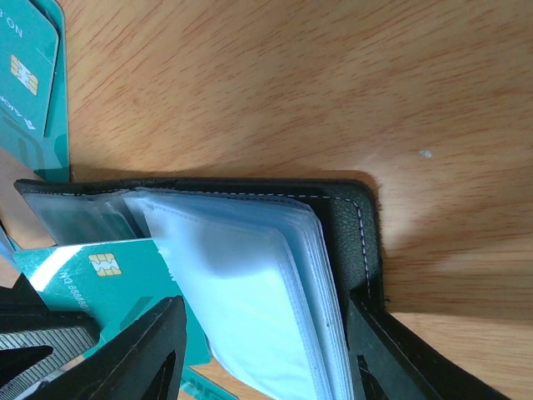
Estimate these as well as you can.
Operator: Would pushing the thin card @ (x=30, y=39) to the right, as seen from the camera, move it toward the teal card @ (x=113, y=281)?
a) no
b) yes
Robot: b
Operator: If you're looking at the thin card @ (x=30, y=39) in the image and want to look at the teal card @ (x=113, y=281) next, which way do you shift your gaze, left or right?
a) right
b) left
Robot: a
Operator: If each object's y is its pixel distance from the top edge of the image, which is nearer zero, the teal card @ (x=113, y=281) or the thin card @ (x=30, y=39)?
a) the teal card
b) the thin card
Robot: b
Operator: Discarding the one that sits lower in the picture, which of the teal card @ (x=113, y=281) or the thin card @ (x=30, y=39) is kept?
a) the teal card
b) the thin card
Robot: b
